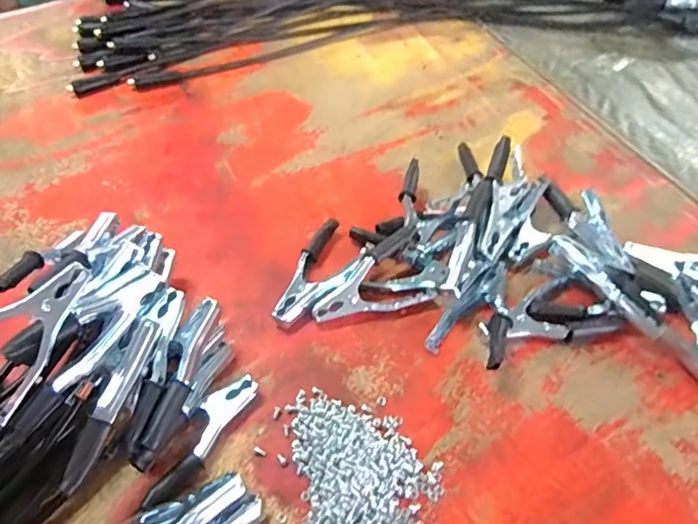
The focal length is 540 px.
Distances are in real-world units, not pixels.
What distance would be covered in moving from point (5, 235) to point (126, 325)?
31.3cm

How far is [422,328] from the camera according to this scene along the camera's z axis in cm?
60.1

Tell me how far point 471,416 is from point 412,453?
7.3cm

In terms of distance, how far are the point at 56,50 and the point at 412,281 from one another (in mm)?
748

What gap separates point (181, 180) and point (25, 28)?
1.778ft

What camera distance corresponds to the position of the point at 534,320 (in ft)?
1.953

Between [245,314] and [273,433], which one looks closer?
[273,433]

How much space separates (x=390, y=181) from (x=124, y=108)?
0.425 m

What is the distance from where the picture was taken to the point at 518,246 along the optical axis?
0.659 m

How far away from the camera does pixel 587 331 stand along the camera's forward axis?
0.594 meters

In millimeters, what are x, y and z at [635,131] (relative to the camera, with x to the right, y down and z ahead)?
(418, -191, 836)

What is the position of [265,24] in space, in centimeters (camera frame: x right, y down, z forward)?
(-15.0, -42.3, 95.6)

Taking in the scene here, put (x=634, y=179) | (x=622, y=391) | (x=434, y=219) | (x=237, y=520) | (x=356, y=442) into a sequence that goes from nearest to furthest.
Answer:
(x=237, y=520)
(x=356, y=442)
(x=622, y=391)
(x=434, y=219)
(x=634, y=179)

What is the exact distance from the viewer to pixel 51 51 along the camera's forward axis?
2.920 ft

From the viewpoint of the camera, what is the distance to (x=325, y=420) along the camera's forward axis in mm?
518

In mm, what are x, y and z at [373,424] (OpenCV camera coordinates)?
(23, 156, 522)

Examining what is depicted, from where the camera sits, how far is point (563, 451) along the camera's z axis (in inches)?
20.95

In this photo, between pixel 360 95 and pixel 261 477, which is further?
pixel 360 95

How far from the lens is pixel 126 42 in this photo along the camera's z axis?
863mm

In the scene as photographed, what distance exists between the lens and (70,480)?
40.4 cm

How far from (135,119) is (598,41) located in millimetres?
786

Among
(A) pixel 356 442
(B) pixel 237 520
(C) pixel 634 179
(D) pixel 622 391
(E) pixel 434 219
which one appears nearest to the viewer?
(B) pixel 237 520
